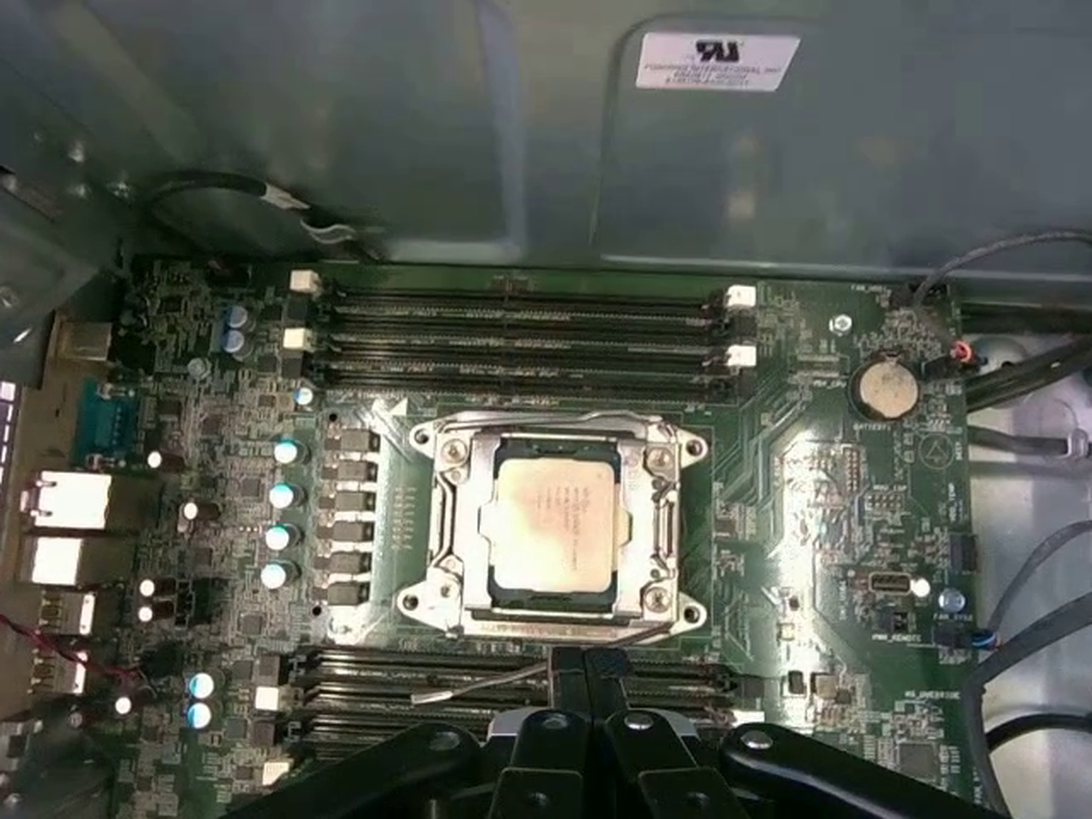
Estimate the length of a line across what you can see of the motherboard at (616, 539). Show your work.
Physical span ≈ 30.4 cm
Edges: (38, 539), (973, 539)
Span in the image = 973 − 38 = 935 px
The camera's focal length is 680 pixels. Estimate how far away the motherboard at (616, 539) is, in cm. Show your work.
Depth = focal length × physical span ÷ span in the image = 680 × 30.4 ÷ 935 = 22.1 cm
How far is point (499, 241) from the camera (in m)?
0.235
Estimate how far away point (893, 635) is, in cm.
22.8
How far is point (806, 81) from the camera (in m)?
0.142
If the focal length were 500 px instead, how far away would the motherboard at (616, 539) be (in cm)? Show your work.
Depth = focal length × physical span ÷ span in the image = 500 × 30.4 ÷ 935 = 16.3 cm
